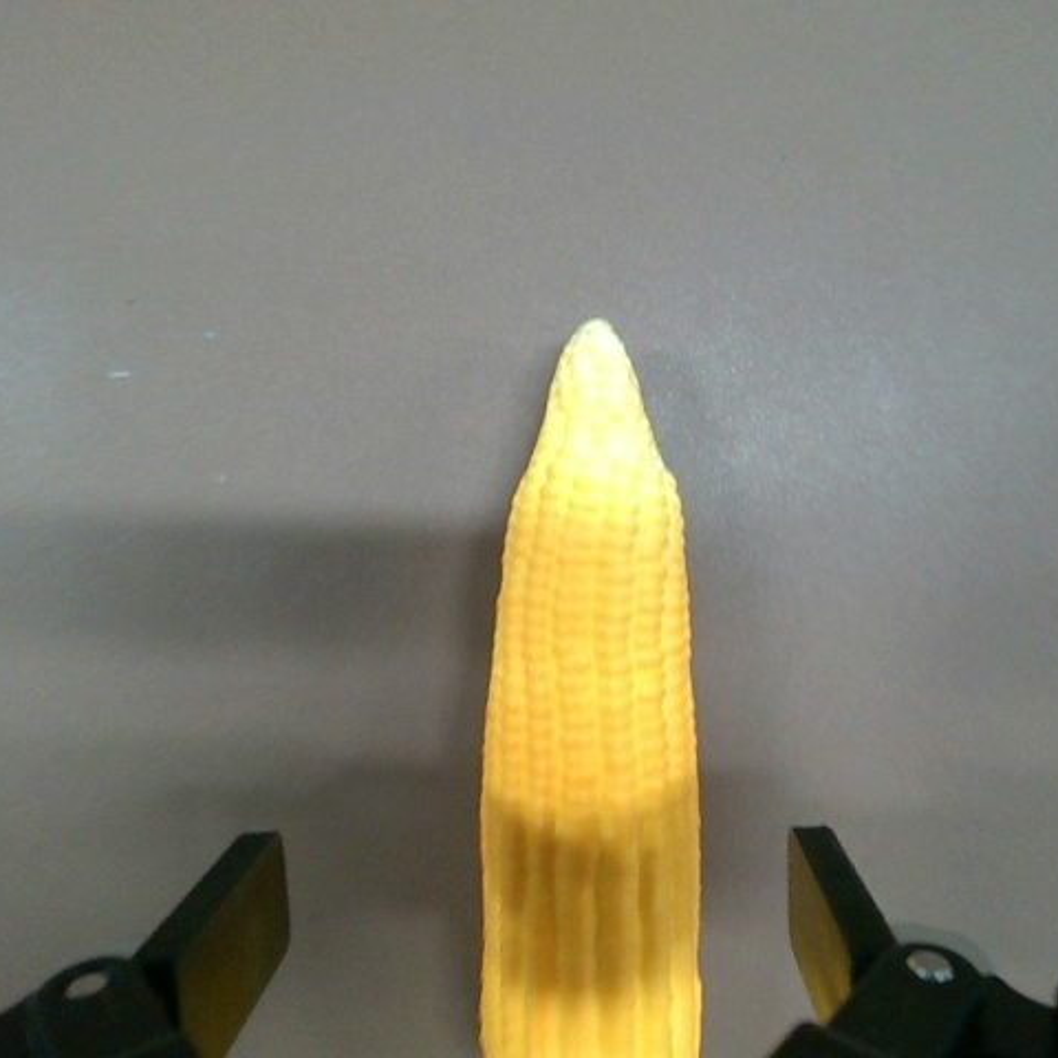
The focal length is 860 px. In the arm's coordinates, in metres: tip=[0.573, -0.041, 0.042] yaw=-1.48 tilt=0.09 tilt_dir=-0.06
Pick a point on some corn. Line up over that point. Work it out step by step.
Corn: pixel (587, 739)
Where the gripper would land: (540, 836)
Gap right in the image ≈ 0.009 m
Gap up in the image ≈ 0.019 m
Image right, in the arm's axes = (cos(yaw), sin(yaw)) = (cos(-1.48), sin(-1.48)) = (0.091, -0.996)
Image up, in the arm's axes = (-sin(yaw), cos(yaw)) = (0.996, 0.091)
Move = gap right × image right + gap up × image up = 0.009 × (0.091, -0.996) + 0.019 × (0.996, 0.091) = (0.020, -0.007) m
New position = tip + move = (0.573, -0.041) + (0.020, -0.007) = (0.593, -0.048) m
Distance to move = √(0.020² + (-0.007)²) = 0.021 m
Lined up already (within 0.02 m)? 0.021 ≥ 0.02, so no
